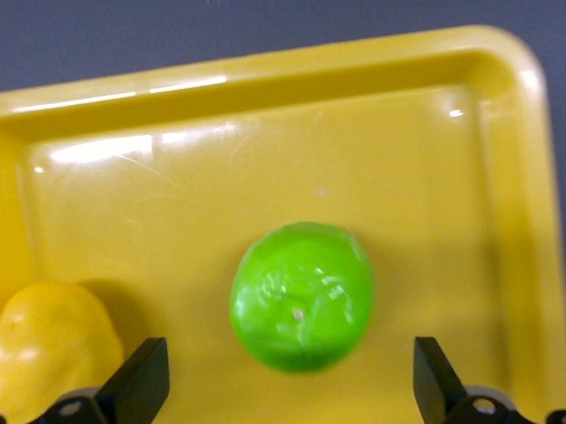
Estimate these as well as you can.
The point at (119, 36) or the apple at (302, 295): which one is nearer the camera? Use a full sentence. Of the point at (119, 36) and the apple at (302, 295), nearest the camera position is the apple at (302, 295).
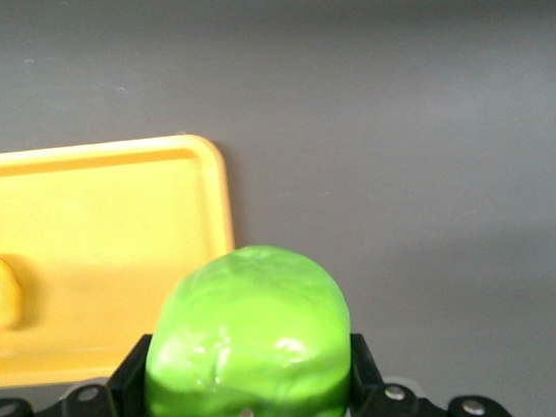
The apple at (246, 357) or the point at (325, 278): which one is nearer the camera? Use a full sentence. Of the apple at (246, 357) and the point at (325, 278), nearest the camera position is the apple at (246, 357).
